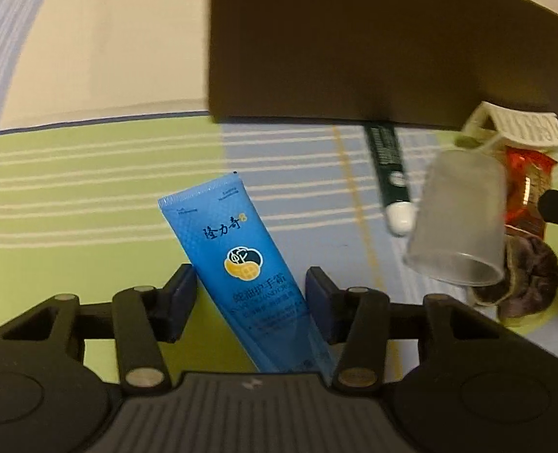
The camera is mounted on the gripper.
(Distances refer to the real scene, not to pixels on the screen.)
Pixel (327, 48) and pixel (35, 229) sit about 7 inches from each other.
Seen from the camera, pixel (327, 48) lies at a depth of 6 inches.
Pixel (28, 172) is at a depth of 7 inches.
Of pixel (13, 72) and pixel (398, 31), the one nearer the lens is pixel (398, 31).
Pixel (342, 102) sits 8 inches from the camera.
